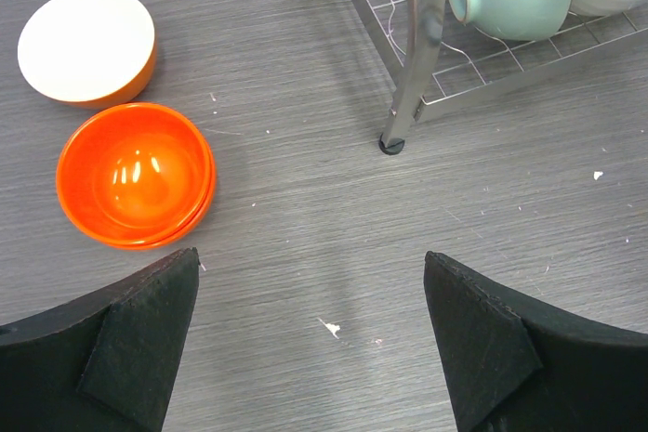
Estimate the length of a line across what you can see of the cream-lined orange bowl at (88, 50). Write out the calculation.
Physical size ≈ 11.9 cm
Edges: (18, 47), (155, 47)
Apparent size = 155 - 18 = 137 px
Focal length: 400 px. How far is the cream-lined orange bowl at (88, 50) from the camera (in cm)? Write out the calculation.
Depth = focal length · physical size / apparent size = 400 · 11.9 / 137 = 34.7 cm
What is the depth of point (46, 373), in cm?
6.5
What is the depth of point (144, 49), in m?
0.34
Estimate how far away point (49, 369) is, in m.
0.07
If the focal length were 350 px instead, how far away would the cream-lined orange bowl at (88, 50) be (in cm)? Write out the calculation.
Depth = focal length · physical size / apparent size = 350 · 11.9 / 137 = 30.4 cm
